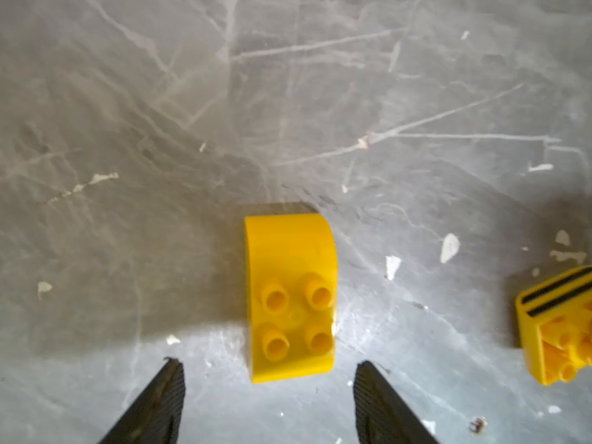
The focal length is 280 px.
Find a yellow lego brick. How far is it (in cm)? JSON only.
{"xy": [292, 267], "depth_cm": 10.1}
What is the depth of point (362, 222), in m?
0.12
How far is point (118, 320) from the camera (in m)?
0.11
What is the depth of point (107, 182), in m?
0.10
